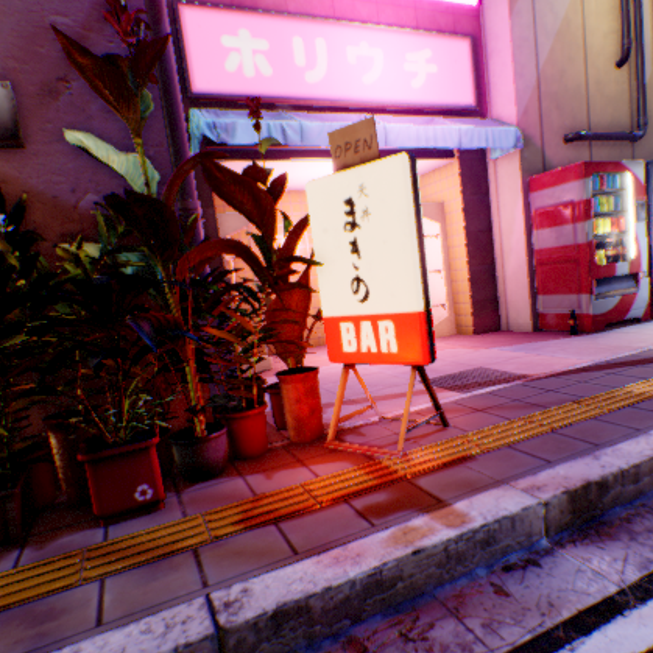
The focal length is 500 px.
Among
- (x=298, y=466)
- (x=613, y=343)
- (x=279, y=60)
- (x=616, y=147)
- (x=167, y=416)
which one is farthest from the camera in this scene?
(x=616, y=147)

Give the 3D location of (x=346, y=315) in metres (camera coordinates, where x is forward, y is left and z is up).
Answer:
(3.19, -0.14, 0.06)

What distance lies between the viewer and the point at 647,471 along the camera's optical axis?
90.5 inches

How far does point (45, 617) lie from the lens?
1.81 metres

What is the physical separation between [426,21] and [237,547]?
22.5 ft

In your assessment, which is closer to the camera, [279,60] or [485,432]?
[485,432]

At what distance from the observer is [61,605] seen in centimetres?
187

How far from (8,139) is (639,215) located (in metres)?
6.56

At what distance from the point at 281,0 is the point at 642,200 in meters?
5.02

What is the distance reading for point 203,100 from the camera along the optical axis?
559 cm

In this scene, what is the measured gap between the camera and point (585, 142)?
6.98m

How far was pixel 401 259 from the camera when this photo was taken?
2840mm

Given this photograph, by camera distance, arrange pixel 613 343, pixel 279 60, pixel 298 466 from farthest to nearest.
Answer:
pixel 279 60
pixel 613 343
pixel 298 466

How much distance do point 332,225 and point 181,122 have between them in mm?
2354

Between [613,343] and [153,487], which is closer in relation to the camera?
[153,487]

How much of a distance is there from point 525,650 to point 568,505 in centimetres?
77

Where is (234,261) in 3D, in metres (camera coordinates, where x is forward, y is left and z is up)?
(7.77, 1.35, 0.97)

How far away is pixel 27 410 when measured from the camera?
3.06 metres

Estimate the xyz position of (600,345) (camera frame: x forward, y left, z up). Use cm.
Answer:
(521, -303, -21)

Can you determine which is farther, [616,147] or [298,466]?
[616,147]

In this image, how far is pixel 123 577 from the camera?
6.53 ft

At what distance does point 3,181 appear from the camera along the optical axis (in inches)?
118

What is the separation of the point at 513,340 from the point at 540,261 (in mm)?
1193
